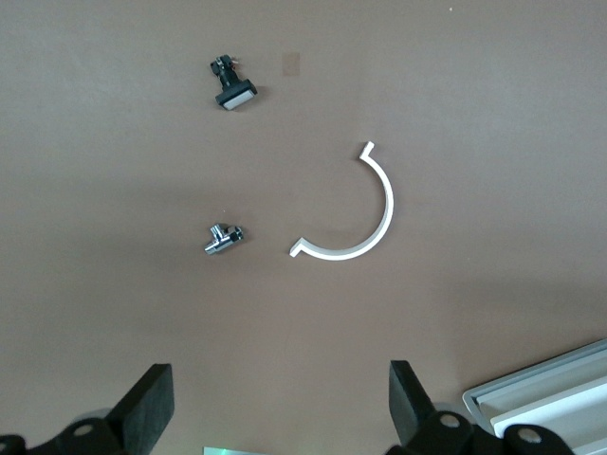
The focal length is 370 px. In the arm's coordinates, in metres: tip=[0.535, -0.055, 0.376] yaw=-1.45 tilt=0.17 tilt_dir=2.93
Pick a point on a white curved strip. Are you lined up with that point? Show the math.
White curved strip: pixel (302, 245)
Where the gripper would land: (313, 209)
Error right in the image ≈ -0.017 m
Error up in the image ≈ -0.050 m
Image right, in the arm's axes = (cos(yaw), sin(yaw)) = (cos(-1.45), sin(-1.45)) = (0.121, -0.993)
Image up, in the arm's axes = (-sin(yaw), cos(yaw)) = (0.993, 0.121)
Move = error right · image right + error up · image up = -0.017 · (0.121, -0.993) + (-0.050) · (0.993, 0.121) = (-0.052, 0.011) m
Goal = tip + move = (0.535, -0.055) + (-0.052, 0.011) = (0.483, -0.044) m
Distance to move = √((-0.052)² + 0.011²) = 0.053 m
Lined up (within 0.02 m)? 0.053 ≥ 0.02, so no
